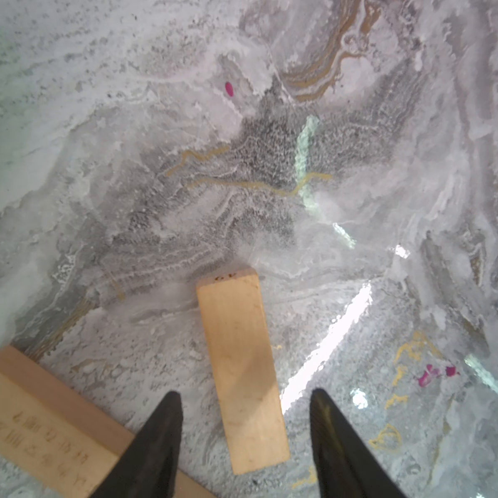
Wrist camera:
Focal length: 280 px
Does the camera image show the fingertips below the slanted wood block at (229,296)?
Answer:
yes
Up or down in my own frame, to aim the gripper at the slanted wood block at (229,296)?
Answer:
up
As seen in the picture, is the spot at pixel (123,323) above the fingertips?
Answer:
yes
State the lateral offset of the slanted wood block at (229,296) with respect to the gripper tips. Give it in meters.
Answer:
0.007 metres to the left
